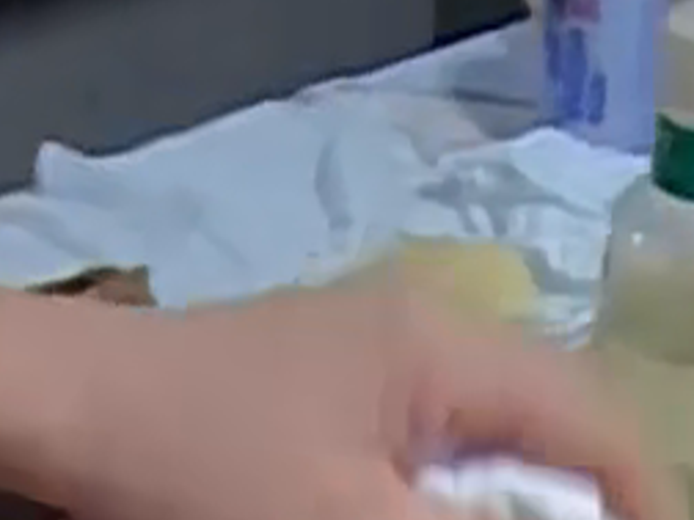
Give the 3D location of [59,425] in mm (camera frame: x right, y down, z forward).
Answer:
(-55, 32, 388)

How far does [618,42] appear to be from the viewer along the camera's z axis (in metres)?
0.963

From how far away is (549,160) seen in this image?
999 mm

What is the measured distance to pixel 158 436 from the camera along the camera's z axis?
380 millimetres

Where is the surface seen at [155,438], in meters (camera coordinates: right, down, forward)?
(-0.036, 0.034, 0.380)

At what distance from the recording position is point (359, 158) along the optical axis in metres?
1.094

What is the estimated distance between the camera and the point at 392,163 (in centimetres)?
108.6

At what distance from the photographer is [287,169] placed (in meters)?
1.095

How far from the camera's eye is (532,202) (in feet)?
3.070

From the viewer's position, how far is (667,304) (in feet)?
2.381

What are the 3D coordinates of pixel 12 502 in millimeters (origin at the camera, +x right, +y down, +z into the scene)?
(-69, 50, 418)

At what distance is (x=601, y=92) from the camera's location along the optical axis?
0.964m
